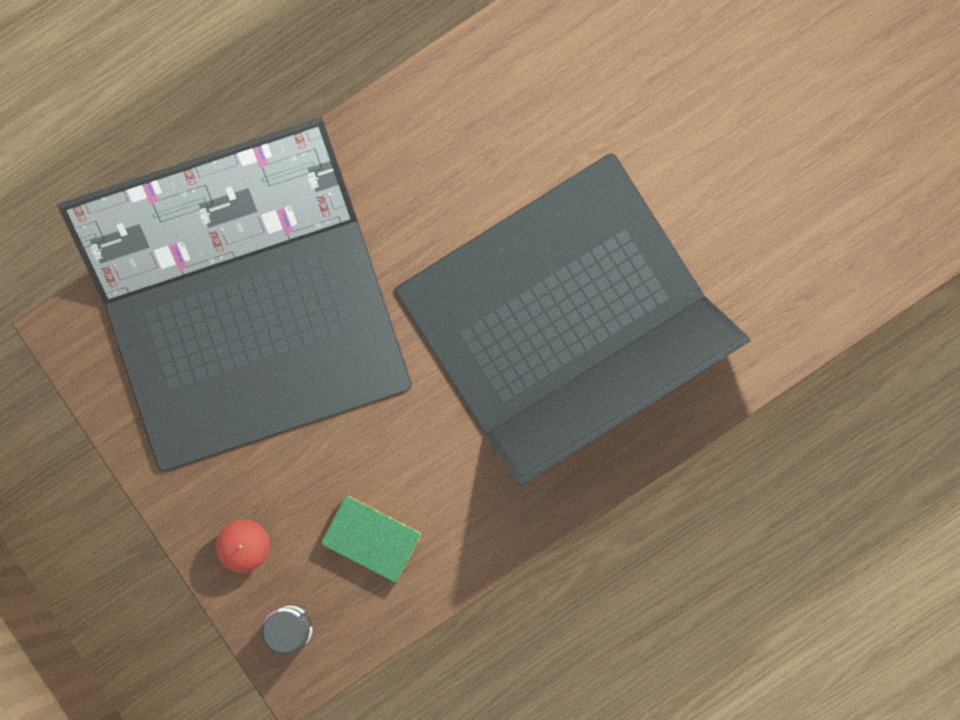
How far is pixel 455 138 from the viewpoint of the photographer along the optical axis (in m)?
4.247

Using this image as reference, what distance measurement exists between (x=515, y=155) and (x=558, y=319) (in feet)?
0.754

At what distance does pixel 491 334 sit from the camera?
422.2cm

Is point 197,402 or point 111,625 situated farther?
point 111,625

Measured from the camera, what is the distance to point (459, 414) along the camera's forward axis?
166.47 inches

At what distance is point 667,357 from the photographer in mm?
4104

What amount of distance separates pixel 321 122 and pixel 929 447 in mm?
1346

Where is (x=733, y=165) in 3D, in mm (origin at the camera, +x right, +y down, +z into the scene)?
(342, -262, 4244)

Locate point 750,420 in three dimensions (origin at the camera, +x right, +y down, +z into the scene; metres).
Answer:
(0.425, 0.095, 4.942)

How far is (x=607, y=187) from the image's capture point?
4.231m

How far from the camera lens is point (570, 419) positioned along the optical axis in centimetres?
409.8

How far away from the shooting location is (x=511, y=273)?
4.226 meters

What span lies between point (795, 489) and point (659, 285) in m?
0.816

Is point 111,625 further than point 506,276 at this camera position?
Yes

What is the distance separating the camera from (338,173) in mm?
4141

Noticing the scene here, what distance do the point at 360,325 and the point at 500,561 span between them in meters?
0.368
